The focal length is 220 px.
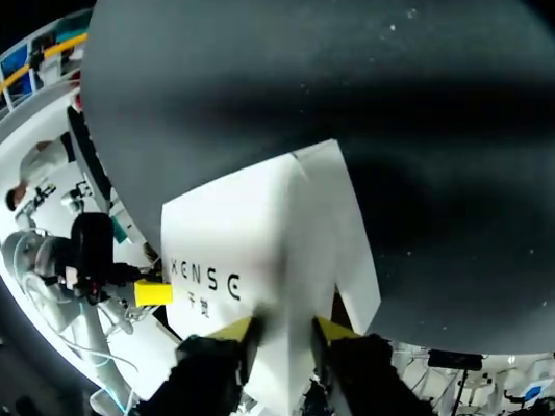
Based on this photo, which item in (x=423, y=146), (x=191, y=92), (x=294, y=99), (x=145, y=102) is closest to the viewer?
(x=423, y=146)

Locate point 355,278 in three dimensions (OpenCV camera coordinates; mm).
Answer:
(52, 45, 131)

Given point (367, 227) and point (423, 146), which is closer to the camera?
point (423, 146)

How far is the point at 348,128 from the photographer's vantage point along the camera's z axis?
0.364ft

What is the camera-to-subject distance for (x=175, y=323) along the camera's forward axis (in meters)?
0.189

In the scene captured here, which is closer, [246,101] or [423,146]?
[423,146]

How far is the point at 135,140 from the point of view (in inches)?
11.02

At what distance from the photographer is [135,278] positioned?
0.743ft

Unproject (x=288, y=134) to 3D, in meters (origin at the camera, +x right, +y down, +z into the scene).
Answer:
(0.007, -0.048, 0.136)

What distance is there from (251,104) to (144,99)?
17.4 cm

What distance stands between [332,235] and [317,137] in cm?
5.9

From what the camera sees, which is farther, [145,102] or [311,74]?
[145,102]

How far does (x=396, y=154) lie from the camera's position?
0.333 feet

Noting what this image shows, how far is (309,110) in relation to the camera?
0.118m

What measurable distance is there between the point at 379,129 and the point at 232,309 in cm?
13.0

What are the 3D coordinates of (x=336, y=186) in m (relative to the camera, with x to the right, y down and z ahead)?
(0.032, -0.012, 0.117)

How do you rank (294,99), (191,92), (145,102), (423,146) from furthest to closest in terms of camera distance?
(145,102) → (191,92) → (294,99) → (423,146)

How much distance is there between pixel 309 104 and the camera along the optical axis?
11.6 centimetres

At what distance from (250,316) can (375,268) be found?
102 mm

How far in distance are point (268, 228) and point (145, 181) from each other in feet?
1.113

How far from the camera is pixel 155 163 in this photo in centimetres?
27.5

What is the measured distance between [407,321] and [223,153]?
0.228m

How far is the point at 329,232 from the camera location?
0.113 metres
